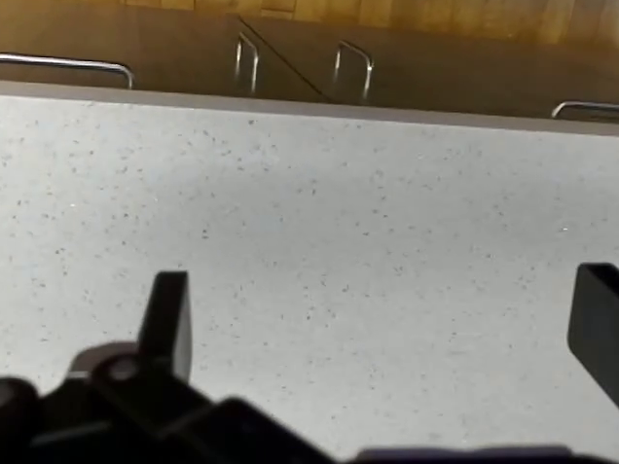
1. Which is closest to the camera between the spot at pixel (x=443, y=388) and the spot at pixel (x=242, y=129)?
The spot at pixel (x=242, y=129)
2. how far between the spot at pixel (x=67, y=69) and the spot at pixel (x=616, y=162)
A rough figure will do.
Approximately 0.37 m
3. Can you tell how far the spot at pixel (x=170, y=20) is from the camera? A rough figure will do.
Approximately 1.00 m
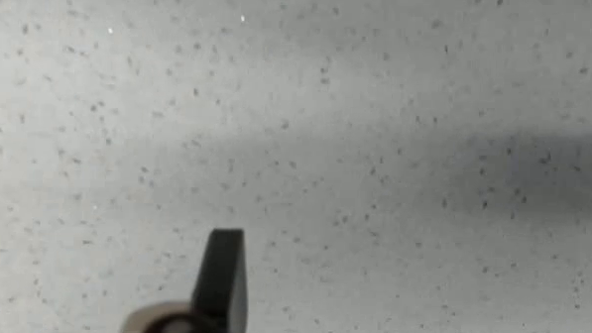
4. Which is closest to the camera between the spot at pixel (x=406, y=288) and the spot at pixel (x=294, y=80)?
The spot at pixel (x=294, y=80)
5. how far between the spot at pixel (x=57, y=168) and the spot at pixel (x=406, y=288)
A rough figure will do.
Approximately 0.16 m
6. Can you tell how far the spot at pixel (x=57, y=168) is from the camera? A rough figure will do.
Approximately 0.28 m
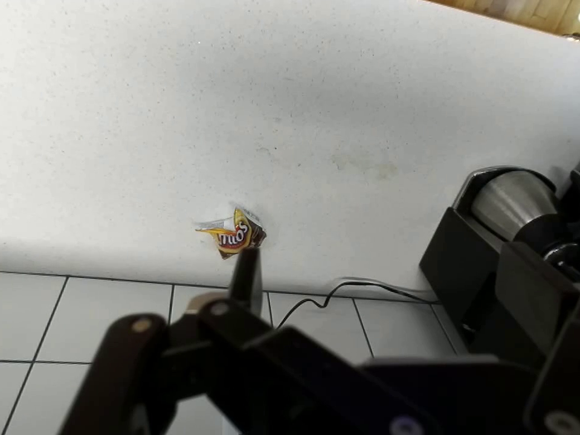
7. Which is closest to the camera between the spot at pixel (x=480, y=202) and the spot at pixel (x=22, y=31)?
The spot at pixel (x=22, y=31)
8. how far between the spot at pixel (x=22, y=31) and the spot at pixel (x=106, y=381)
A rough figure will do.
Approximately 0.70 m
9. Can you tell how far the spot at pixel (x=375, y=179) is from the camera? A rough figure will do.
Approximately 0.85 m
